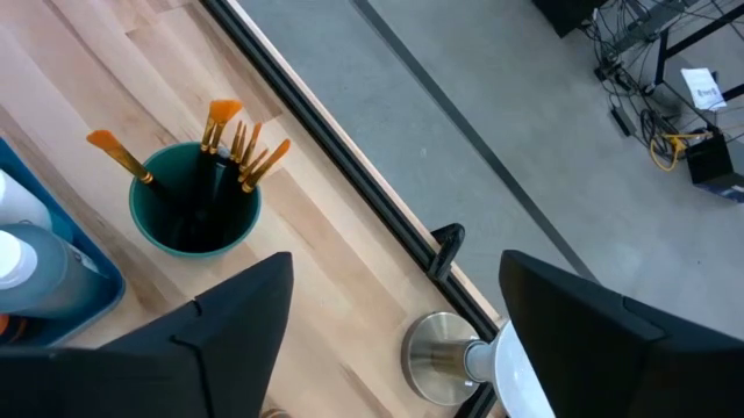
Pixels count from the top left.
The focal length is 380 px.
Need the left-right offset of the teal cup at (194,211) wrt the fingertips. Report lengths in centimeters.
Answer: 16.0 cm left
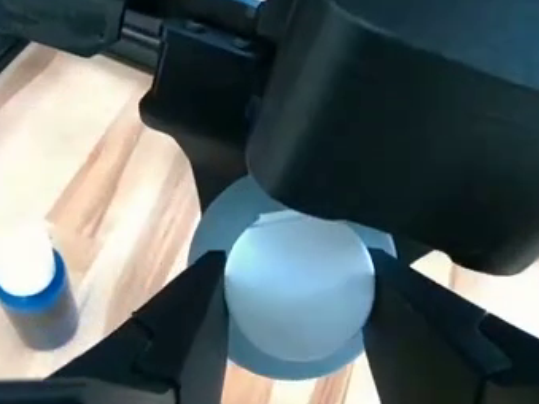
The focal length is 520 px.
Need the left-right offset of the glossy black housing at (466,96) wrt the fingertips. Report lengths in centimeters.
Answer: 1.2 cm right
